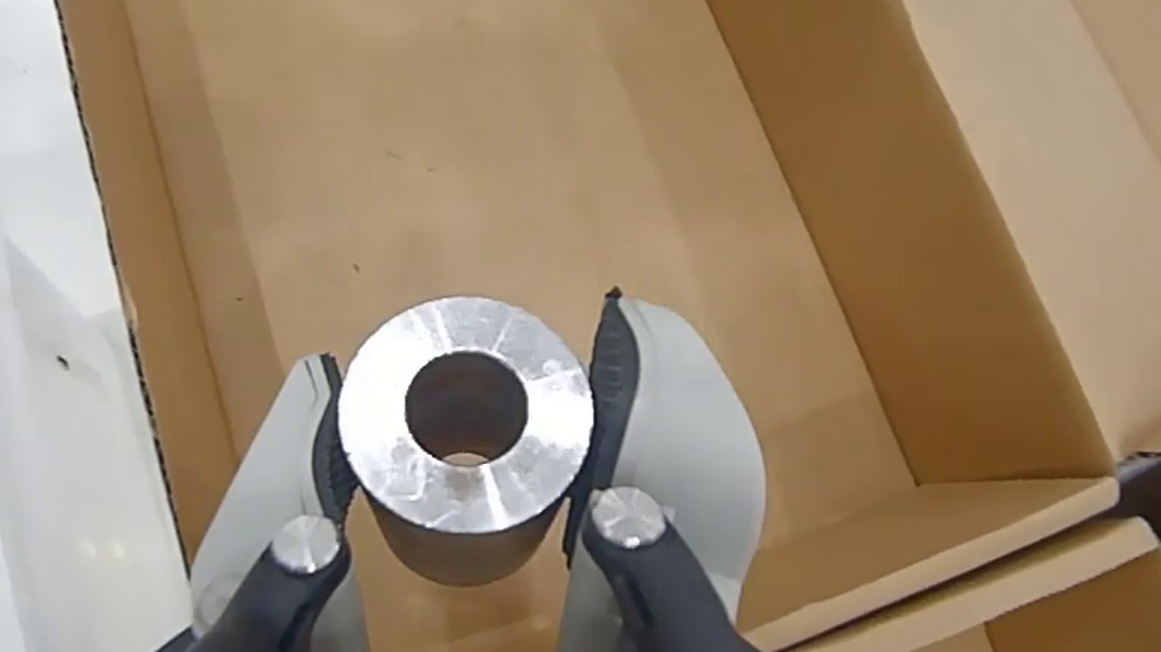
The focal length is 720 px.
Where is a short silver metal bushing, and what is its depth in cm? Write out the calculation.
Position in the image: (517, 484)
Edges: (343, 384), (570, 487)
Span in pixels = sqrt((570 - 343)^2 + (487 - 384)^2) = 249 px
Physical span ≈ 3.7 cm
Distance = focal length * physical span / span in pixels = 720 * 3.7 / 249 = 10.7 cm
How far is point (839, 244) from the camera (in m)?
0.233
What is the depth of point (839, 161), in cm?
22.4
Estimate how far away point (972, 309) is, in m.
0.193
